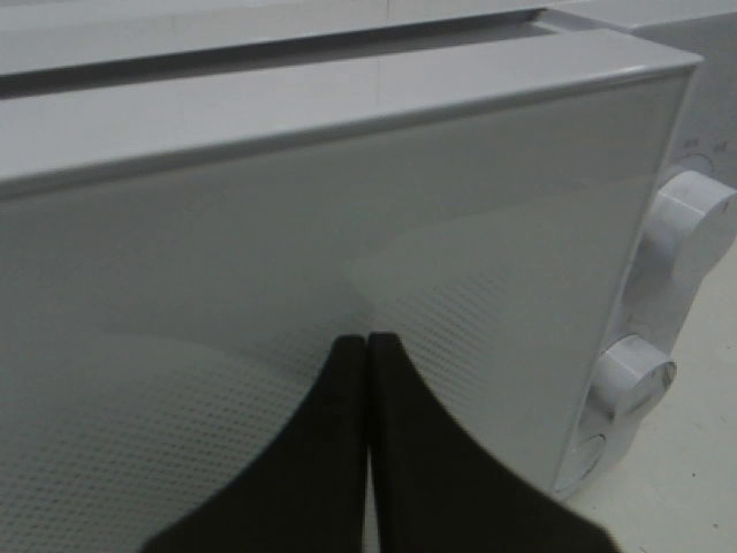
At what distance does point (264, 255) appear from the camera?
0.102 metres

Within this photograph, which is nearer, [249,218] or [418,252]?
[249,218]

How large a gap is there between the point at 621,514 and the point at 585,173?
24.3 centimetres

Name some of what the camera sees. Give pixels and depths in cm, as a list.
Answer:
- door [347,173]: 10.2 cm

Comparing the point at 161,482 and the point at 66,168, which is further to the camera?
the point at 161,482

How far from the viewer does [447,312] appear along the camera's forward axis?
0.444ft

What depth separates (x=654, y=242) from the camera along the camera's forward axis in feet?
0.622

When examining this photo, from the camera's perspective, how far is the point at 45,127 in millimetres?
88

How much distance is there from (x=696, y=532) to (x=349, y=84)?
30.7 centimetres

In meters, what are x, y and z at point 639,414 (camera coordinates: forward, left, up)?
(0.237, -0.113, -0.067)

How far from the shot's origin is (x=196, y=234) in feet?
0.308

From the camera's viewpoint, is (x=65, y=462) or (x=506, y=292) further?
(x=506, y=292)

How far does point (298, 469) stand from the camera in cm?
7.3

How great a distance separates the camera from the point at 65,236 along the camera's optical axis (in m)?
0.084

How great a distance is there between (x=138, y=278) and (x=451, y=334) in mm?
77

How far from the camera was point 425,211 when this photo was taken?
11.6 centimetres

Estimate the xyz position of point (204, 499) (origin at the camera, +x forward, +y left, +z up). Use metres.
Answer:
(0.124, 0.035, -0.053)

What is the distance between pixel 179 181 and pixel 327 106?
29 millimetres
